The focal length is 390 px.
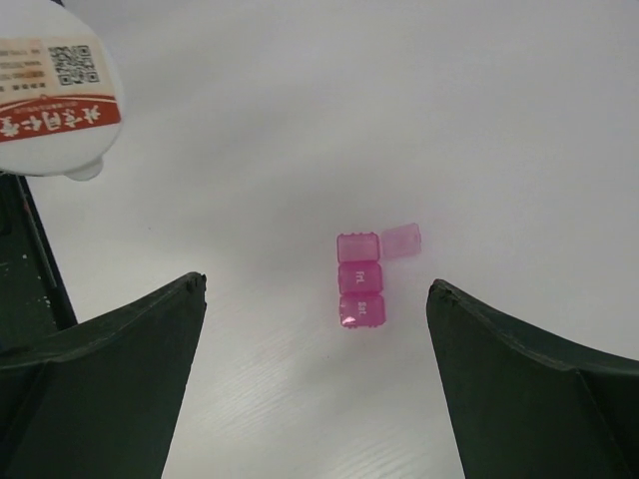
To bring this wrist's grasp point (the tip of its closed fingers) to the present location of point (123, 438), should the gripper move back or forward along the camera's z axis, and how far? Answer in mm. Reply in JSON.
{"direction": "back", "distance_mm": 59}

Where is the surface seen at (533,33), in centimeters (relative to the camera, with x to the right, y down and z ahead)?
(24.0, -23.2, 43.7)

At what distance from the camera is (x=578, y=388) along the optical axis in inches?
2.38

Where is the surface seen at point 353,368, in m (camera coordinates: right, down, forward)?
(0.029, 0.116, 0.349)

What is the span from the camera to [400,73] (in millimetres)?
431

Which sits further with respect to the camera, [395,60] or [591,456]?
[395,60]

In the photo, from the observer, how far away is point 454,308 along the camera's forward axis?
11.8cm

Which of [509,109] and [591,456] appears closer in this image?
[591,456]

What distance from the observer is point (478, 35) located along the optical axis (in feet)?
1.44

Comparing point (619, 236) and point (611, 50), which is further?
point (611, 50)

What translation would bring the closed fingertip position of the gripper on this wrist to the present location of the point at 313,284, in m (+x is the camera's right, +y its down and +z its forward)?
(-0.005, 0.025, 0.223)

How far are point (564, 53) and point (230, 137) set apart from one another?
38.0 cm

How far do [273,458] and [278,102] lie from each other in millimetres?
353

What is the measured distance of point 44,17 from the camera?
3.38 inches

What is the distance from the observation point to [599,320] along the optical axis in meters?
0.35

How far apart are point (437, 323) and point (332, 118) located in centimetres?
32.8

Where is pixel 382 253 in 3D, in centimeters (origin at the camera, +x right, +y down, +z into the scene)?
(5.6, 1.4, 35.7)

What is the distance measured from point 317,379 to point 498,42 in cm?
41.1

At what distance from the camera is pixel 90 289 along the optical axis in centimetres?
38.4

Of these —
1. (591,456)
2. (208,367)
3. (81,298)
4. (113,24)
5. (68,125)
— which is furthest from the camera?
(113,24)

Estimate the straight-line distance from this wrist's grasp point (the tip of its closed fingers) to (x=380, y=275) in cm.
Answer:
21.1

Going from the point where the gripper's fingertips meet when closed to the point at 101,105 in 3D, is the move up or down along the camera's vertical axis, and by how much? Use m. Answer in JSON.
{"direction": "up", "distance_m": 0.051}

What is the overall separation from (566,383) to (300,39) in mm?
469

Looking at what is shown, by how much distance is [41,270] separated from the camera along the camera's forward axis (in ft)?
1.29

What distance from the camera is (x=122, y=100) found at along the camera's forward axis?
0.324ft

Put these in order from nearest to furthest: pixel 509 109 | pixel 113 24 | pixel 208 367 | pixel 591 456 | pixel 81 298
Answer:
pixel 591 456, pixel 208 367, pixel 81 298, pixel 509 109, pixel 113 24

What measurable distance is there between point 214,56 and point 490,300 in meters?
0.40
